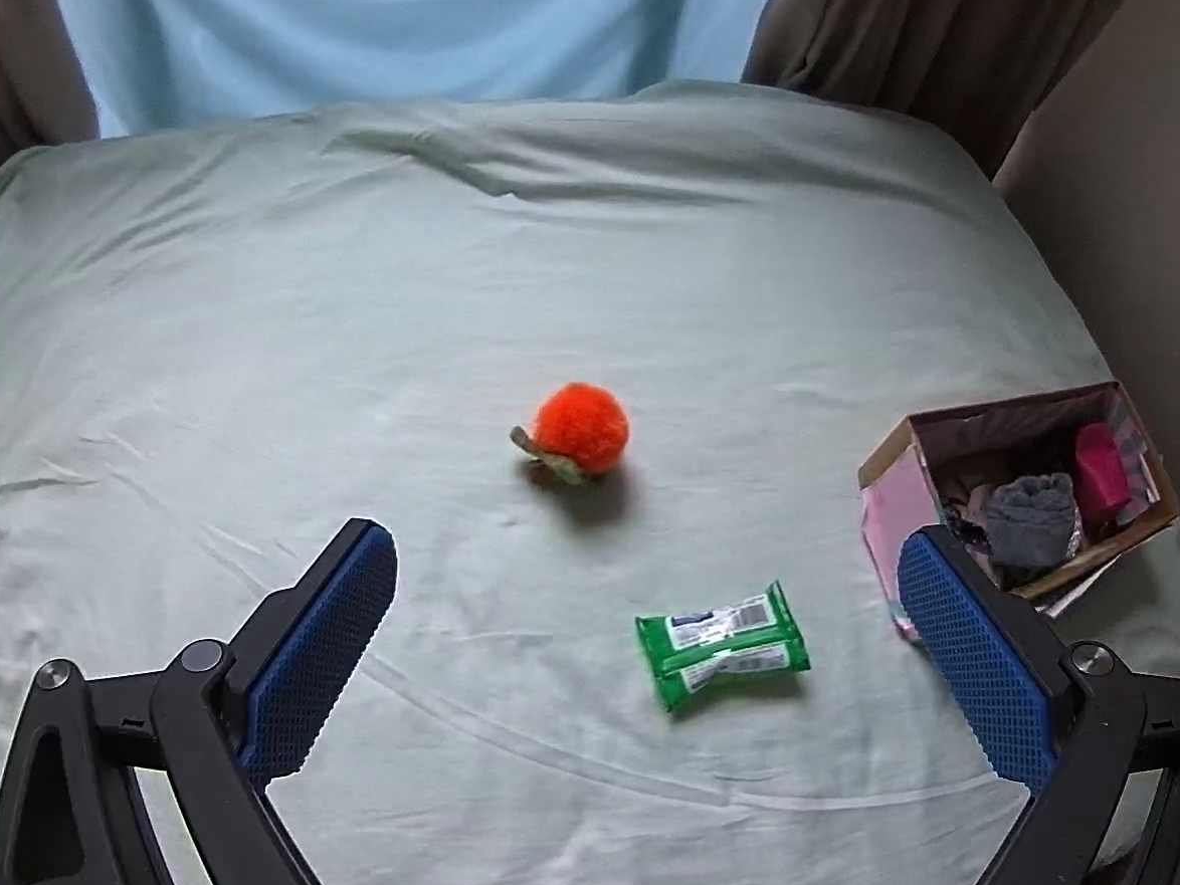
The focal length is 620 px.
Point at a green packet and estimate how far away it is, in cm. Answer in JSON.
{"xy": [723, 646], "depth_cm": 40.3}
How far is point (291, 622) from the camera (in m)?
0.074
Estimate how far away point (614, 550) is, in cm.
46.4
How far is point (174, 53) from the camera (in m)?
0.712
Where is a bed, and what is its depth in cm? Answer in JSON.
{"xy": [148, 343], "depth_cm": 46.8}
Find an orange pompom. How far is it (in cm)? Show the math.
Location: (580, 428)
Edges: (544, 467), (617, 399)
Span in pixels = sqrt((617 - 544)**2 + (467 - 399)**2) = 100 px
Real span ~ 7.5 cm
Depth = focal length * real span / span in pixels = 620 * 7.5 / 100 = 46.5 cm
